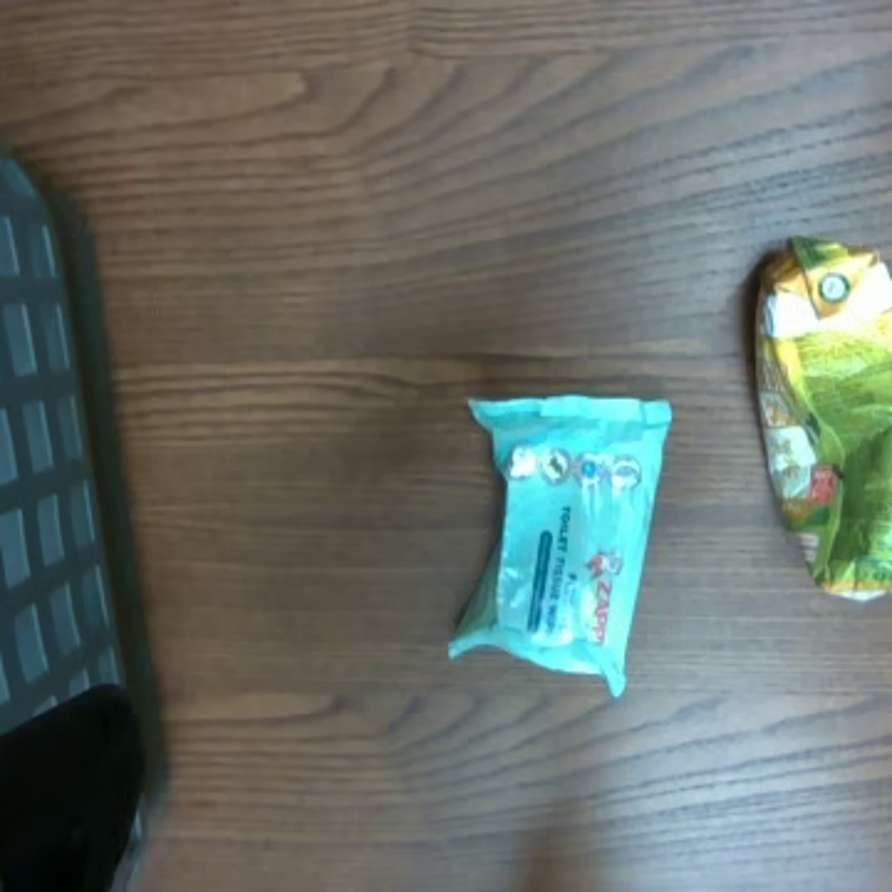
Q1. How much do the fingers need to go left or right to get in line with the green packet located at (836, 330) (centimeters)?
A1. Right by 10.4 centimetres

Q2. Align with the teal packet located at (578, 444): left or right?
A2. Right

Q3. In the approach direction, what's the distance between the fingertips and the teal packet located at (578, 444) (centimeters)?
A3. Roughly 23.5 centimetres

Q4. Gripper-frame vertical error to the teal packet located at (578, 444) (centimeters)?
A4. Down by 7.6 centimetres

